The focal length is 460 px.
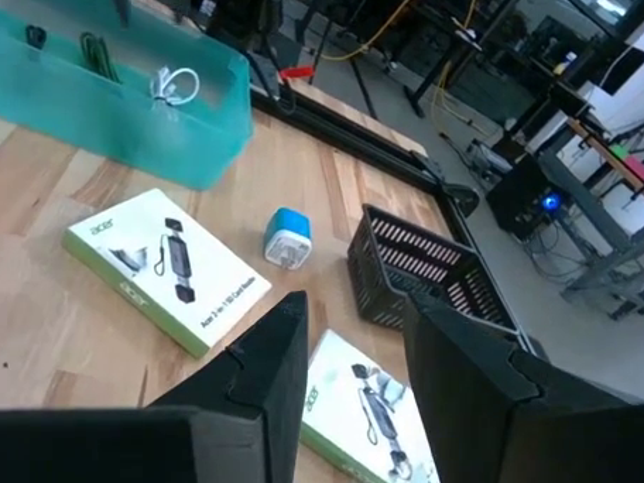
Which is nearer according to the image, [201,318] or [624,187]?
[201,318]

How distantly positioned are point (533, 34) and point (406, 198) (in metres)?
4.802

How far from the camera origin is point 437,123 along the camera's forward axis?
177.40 inches

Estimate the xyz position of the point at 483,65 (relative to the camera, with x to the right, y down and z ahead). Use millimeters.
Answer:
(1695, -1843, 4797)

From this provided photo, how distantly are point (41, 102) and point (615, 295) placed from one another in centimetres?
388.4

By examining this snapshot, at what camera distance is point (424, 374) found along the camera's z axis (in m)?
0.100

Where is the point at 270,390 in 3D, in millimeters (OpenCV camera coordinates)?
(-7, 21, 64)

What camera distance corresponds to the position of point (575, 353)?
2.613 m

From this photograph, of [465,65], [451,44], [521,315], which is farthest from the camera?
[465,65]

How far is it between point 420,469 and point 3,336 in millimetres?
255

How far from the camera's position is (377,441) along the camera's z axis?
0.295 metres

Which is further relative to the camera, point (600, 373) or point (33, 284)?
point (600, 373)

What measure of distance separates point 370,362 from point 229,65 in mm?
350

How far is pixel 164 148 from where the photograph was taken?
1.201 ft

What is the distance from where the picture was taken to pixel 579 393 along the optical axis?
0.063 m

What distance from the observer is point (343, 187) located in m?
0.558

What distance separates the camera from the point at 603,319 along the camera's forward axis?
3.163 metres
